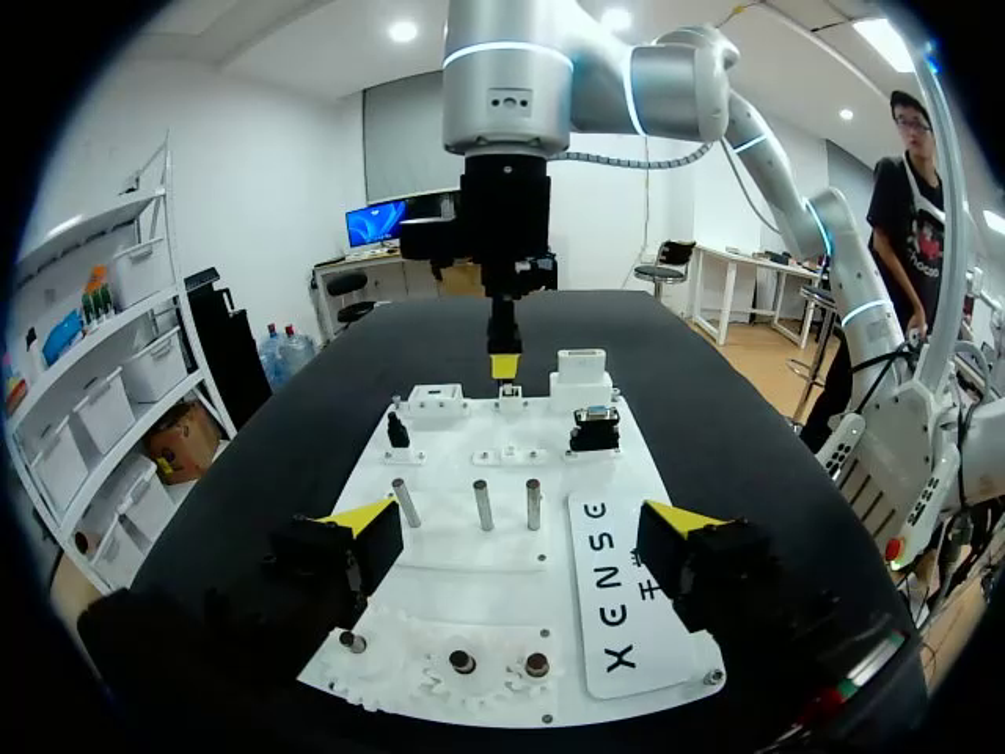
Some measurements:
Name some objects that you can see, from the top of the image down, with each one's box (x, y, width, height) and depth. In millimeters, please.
computer monitor: [345, 201, 62, 47], 2661 mm
black stool: [327, 272, 48, 55], 2049 mm
water bottle: [280, 325, 36, 54], 1623 mm
white assembly board: [300, 391, 425, 336], 158 mm
metal peg: [393, 478, 28, 50], 185 mm
metal peg: [473, 479, 22, 52], 192 mm
metal peg: [526, 479, 14, 52], 179 mm

